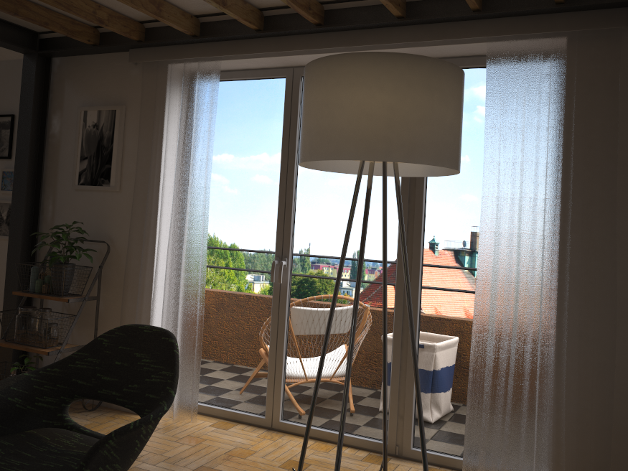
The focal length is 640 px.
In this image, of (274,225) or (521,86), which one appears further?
(274,225)

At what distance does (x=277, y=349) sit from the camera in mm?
3972

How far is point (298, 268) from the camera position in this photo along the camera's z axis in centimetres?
393

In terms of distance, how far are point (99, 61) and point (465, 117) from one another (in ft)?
8.35

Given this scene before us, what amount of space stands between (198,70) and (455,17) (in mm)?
1648

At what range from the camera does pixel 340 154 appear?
162cm

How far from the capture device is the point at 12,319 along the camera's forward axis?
13.7 feet

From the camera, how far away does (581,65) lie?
117 inches

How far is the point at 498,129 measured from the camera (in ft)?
10.4

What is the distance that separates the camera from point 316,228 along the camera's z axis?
12.7ft

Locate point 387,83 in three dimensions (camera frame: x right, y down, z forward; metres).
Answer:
(0.18, -0.38, 1.58)

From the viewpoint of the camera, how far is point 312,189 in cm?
389

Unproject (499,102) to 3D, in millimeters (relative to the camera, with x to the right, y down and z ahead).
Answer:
(939, -672, 3169)

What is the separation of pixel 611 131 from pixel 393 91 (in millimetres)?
1802

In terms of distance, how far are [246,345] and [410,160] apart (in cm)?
273

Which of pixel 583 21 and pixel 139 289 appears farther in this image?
pixel 139 289

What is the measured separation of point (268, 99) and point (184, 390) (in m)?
1.88

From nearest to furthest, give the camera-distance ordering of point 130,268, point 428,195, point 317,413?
point 428,195 → point 317,413 → point 130,268

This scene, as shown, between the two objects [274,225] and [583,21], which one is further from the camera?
[274,225]

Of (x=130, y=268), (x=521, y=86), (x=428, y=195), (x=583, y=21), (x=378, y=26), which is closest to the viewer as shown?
(x=583, y=21)

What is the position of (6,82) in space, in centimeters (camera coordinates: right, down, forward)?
(-232, -115, 475)

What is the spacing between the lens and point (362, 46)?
11.5 feet

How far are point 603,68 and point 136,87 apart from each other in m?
2.86
